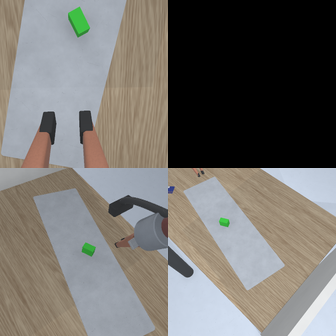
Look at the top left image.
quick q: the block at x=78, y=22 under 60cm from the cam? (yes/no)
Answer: yes
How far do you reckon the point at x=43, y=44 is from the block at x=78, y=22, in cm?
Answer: Looks like 9.1cm.
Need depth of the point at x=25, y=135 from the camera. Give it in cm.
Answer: It's about 31.7cm away.
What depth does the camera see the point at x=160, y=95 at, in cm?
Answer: I'd say 34.0cm.
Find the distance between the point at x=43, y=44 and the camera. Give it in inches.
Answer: Close to 11.5in.
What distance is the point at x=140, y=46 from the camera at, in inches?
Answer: I'd estimate 12.5in.
